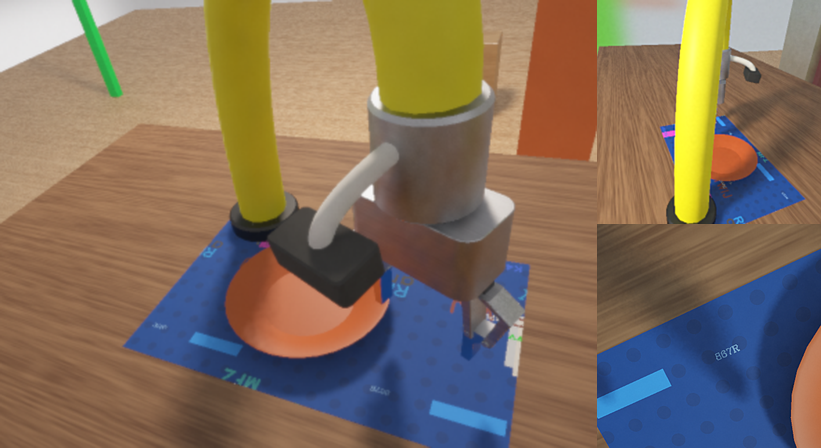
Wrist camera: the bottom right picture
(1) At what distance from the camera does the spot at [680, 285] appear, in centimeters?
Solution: 16.9 centimeters.
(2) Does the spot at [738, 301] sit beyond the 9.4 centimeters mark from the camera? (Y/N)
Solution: Y.
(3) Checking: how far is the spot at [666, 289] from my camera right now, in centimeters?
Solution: 16.9 centimeters.
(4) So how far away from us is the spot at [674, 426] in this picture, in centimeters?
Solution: 18.2 centimeters.
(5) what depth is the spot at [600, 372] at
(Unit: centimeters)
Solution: 17.9 centimeters.
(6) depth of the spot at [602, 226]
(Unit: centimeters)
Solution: 16.6 centimeters.
